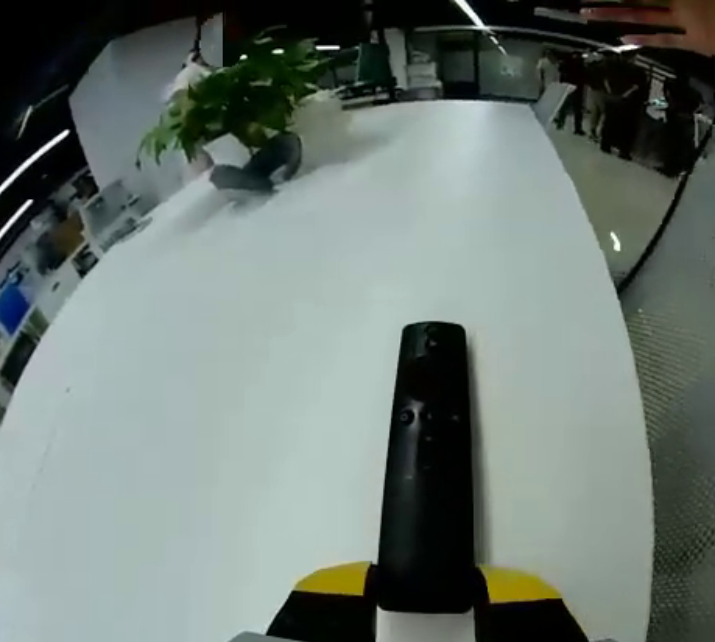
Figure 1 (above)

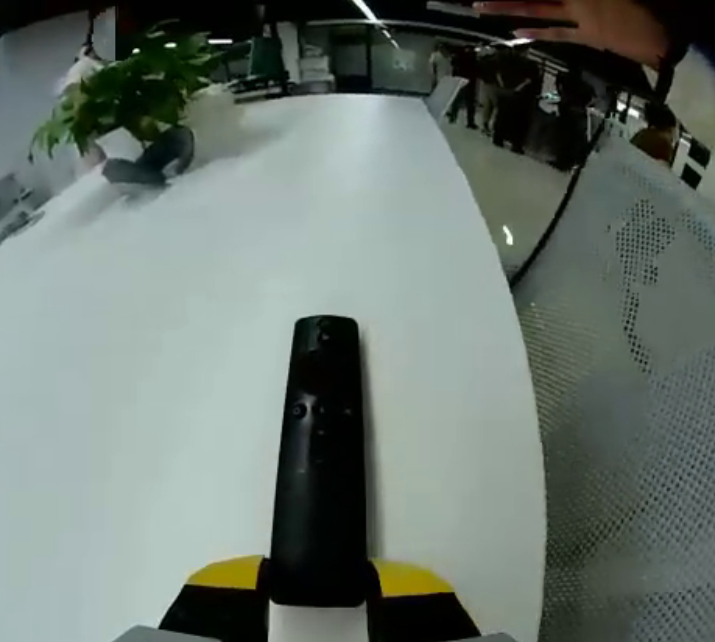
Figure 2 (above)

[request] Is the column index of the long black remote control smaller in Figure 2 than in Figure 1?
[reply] yes
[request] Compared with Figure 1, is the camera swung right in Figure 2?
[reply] yes
